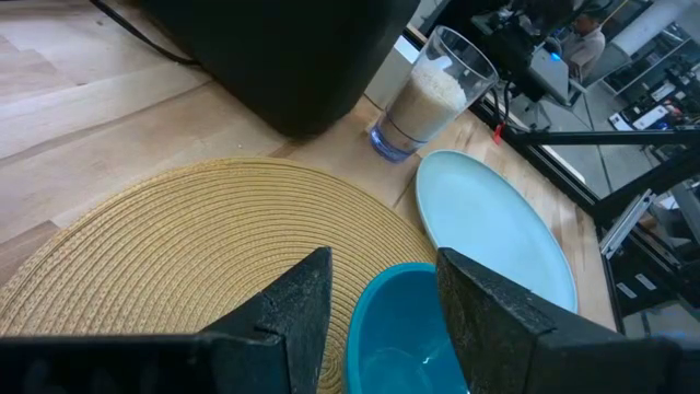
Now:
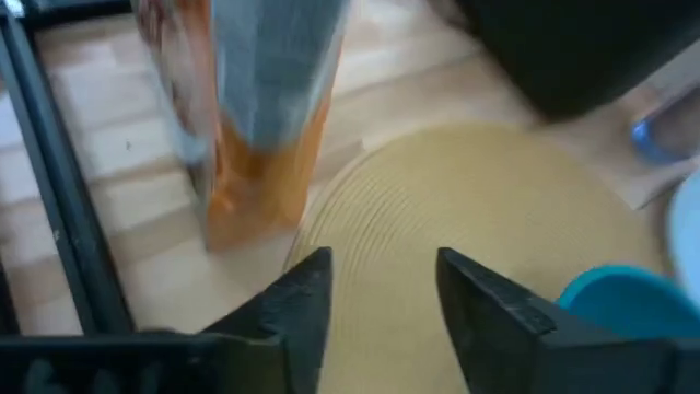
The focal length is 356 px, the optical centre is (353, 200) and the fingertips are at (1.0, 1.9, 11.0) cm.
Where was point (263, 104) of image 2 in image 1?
out of view
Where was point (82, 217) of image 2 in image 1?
out of view
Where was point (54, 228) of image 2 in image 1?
out of view
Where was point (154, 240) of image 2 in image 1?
out of view
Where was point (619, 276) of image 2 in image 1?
[400, 275]
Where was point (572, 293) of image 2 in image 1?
[366, 301]
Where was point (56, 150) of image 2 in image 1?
out of view
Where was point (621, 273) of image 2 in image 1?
[401, 271]
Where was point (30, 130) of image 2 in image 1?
out of view
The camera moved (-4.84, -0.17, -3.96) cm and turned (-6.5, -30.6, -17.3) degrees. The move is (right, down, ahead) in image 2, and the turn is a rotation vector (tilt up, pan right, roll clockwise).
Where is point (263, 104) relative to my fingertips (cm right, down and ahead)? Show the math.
In image 1: out of view, so can't triangulate
Depth by eye ≈ 12.4 cm
Right of the camera = (x − centre x) × depth / focal length = (263 − 353) × 12.4 / 356 = -3.1 cm
Down from the camera = (y − centre y) × depth / focal length = (104 − 200) × 12.4 / 356 = -3.3 cm
Offset = (right, down, depth) − fingertips = (-3.1, -3.3, 12.4) − (1.0, 1.9, 11.0) = (-4.1, -5.2, 1.4) cm
If I closed now, would that point be between the fingertips? no
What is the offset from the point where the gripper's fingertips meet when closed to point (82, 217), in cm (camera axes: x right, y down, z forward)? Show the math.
In image 1: out of view, so can't triangulate
Depth by eye ≈ 22.3 cm
Right of the camera ≈ -17.2 cm
Down from the camera ≈ 1.1 cm
Offset = (right, down, depth) − fingertips = (-17.2, 1.1, 22.3) − (1.0, 1.9, 11.0) = (-18.2, -0.8, 11.3) cm
If I closed now, would that point be between the fingertips? no
